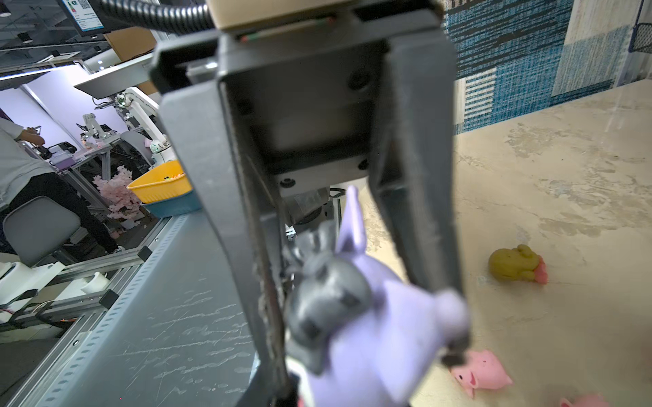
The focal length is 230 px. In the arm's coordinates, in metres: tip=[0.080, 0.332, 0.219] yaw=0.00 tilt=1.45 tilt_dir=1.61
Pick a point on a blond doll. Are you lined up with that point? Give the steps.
Blond doll: at (513, 264)
Going straight down, the gripper lands at: (320, 331)
Error right in the picture ~ 0.183 m
Error up in the picture ~ 0.130 m
Picture right, in the arm's axes = (cos(yaw), sin(yaw)) = (cos(0.00), sin(0.00)) = (1.000, 0.000)
Picture up, in the arm's axes = (-sin(yaw), cos(yaw)) = (0.000, 1.000)
Move = error right * picture right + error up * picture up = 0.183 * (1.000, 0.000) + 0.130 * (0.000, 1.000) = (0.183, 0.130) m
New position = tip + move = (0.080, 0.332) + (0.183, 0.130) = (0.263, 0.462) m
Length of the move = sqrt(0.183**2 + 0.130**2) = 0.224 m
Lined up (within 0.02 m)? 0.224 >= 0.02, so no
